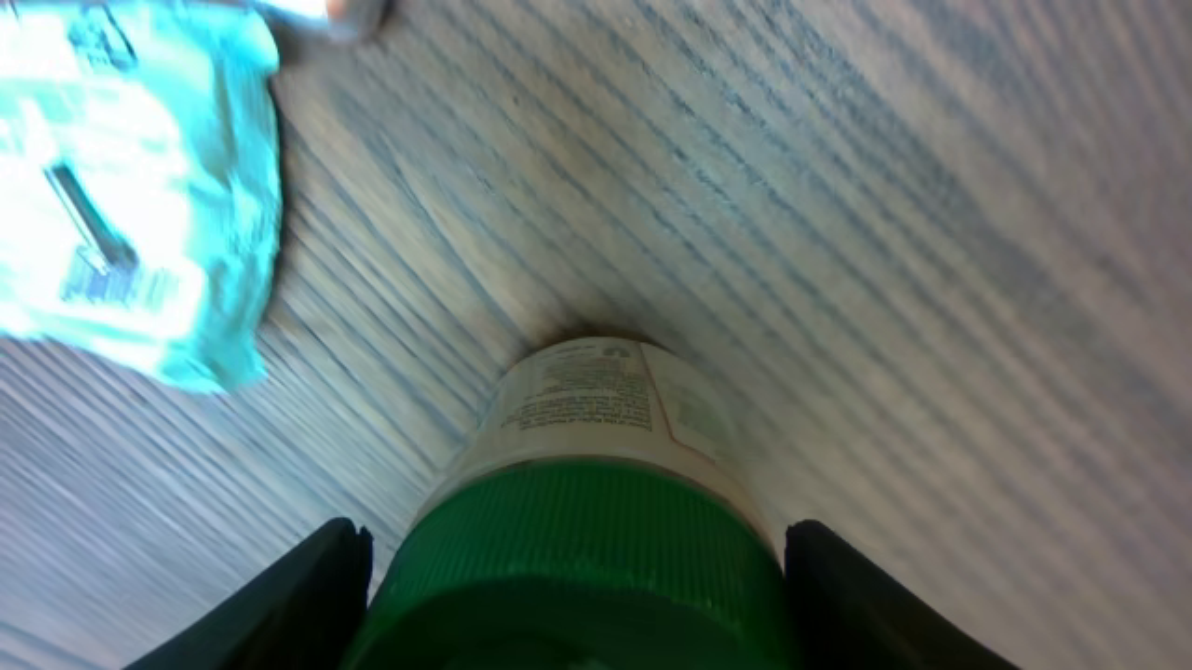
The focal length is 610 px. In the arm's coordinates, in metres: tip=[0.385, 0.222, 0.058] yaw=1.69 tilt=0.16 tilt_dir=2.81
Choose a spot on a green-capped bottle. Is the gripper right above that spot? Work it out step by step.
Green-capped bottle: at (580, 419)
Going straight down, the gripper lands at: (575, 397)
Offset right in the image ~ -0.002 m
Offset up in the image ~ 0.019 m (measured parallel to the ground, though from here the point appears below the landing spot)
Image right, in the arm's axes = (cos(yaw), sin(yaw)) = (cos(1.69), sin(1.69)) = (-0.119, 0.993)
Image up, in the arm's axes = (-sin(yaw), cos(yaw)) = (-0.993, -0.119)
Move = offset right * image right + offset up * image up = -0.002 * (-0.119, 0.993) + 0.019 * (-0.993, -0.119) = (-0.019, -0.004) m
Goal = tip + move = (0.385, 0.222) + (-0.019, -0.004) = (0.366, 0.218) m
Length of the move = sqrt((-0.019)**2 + (-0.004)**2) = 0.019 m
Lined up (within 0.02 m)? 0.019 < 0.02, so yes
